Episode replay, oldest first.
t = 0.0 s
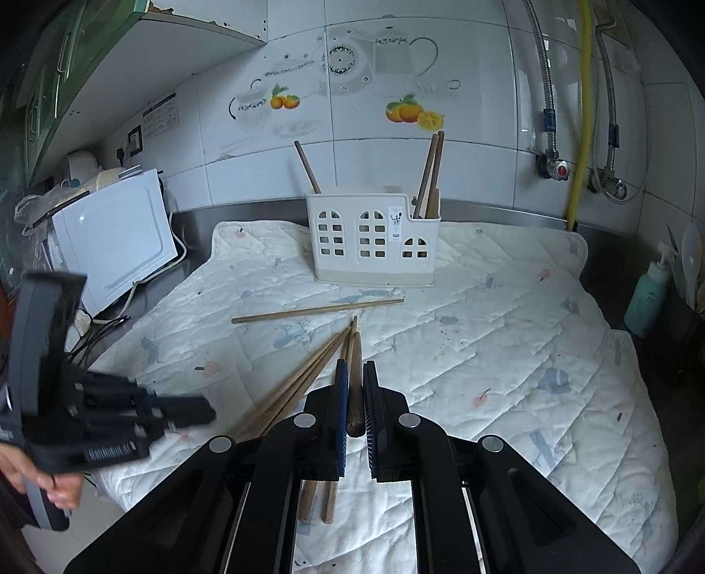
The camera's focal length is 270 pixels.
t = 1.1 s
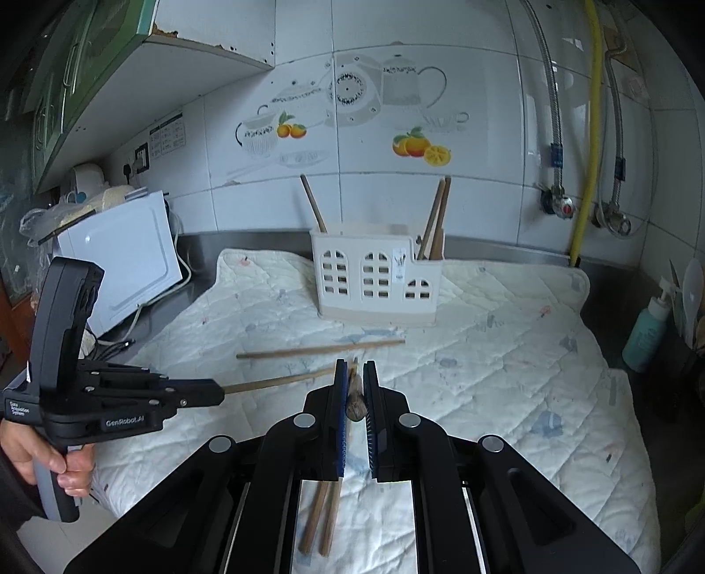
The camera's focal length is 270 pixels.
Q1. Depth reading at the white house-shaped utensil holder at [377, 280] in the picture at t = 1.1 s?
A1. 15in

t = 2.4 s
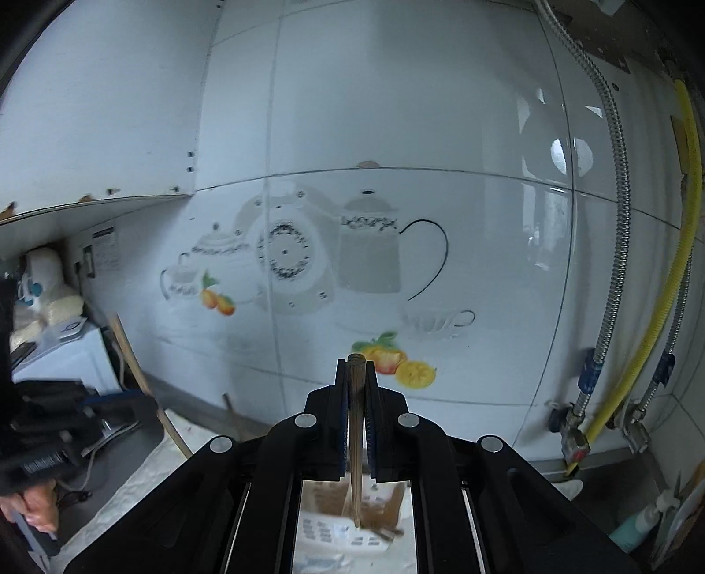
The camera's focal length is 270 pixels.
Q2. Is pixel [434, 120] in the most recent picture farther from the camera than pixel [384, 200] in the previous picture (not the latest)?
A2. no

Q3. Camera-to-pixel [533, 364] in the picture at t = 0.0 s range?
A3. 10in

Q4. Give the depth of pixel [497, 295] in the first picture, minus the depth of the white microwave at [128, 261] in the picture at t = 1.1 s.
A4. -3in

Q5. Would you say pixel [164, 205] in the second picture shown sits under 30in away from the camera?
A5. yes

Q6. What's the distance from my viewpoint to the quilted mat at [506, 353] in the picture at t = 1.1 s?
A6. 13in

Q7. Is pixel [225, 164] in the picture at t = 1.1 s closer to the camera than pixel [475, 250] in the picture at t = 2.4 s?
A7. no

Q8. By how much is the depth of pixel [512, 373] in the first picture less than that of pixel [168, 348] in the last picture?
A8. 7in

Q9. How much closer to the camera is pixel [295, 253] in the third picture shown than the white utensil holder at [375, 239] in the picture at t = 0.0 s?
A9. 3in

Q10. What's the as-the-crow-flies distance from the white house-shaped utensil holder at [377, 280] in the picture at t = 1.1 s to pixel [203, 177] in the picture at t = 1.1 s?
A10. 20in

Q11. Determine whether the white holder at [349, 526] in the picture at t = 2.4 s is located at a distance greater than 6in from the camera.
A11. yes

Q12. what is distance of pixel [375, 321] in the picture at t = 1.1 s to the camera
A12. 17in

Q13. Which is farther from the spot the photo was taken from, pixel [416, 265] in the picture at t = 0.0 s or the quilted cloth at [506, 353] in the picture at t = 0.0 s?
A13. pixel [416, 265] in the picture at t = 0.0 s

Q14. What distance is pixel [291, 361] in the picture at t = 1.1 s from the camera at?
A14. 14in

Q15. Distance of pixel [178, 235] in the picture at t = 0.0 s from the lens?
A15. 25in

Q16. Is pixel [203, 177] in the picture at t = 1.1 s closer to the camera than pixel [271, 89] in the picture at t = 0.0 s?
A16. no

